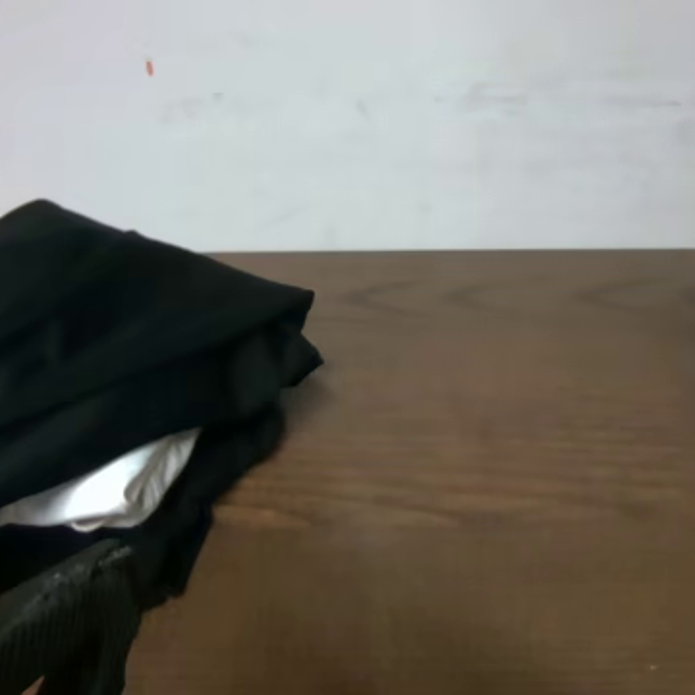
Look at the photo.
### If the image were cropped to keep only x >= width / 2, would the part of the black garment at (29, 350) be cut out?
Yes

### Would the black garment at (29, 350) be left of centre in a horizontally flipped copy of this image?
No

